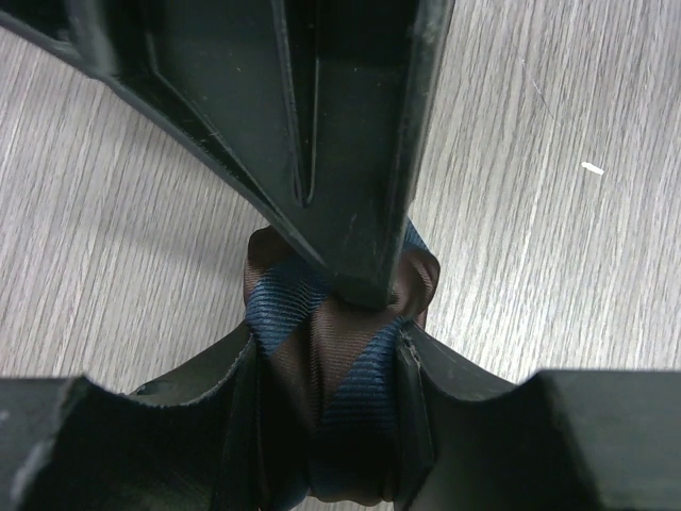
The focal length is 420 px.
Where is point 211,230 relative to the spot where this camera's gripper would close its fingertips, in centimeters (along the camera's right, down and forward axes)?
(-4.8, -2.9, 1.5)

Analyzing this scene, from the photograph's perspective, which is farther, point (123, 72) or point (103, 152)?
point (103, 152)

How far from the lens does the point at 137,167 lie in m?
0.168

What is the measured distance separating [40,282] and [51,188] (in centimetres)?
3.8

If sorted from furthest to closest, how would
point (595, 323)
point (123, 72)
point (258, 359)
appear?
point (595, 323) > point (258, 359) > point (123, 72)

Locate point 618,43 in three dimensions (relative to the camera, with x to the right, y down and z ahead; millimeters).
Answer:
(110, -86, 165)

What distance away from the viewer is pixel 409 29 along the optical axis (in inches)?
2.61

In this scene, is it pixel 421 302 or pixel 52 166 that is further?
pixel 52 166

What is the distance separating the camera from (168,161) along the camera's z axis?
16.8cm

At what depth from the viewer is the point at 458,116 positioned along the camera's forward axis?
0.540 feet

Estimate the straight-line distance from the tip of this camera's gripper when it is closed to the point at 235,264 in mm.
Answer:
43

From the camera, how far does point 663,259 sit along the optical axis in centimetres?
15.6

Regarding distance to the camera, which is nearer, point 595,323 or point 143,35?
point 143,35

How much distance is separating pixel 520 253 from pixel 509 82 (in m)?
0.069

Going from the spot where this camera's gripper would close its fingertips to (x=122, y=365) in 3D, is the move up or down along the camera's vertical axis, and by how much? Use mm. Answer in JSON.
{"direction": "down", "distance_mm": 24}

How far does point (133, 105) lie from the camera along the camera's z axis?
0.083 metres

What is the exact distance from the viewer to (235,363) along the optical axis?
8.8cm

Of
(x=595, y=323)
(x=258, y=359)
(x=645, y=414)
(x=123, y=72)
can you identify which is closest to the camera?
(x=645, y=414)

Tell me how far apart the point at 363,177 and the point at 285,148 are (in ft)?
0.057

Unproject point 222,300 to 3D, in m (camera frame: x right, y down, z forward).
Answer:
(-0.046, 0.017, 0.162)

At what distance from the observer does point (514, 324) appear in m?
0.156

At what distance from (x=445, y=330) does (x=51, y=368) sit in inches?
6.05

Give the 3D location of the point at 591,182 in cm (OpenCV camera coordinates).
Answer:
(9.6, -2.9, 16.0)

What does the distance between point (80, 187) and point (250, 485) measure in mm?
142

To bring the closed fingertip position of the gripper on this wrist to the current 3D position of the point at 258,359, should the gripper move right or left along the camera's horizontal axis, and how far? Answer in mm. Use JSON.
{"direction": "left", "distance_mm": 17}

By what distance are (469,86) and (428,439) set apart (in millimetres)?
141

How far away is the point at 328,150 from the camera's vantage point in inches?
3.39
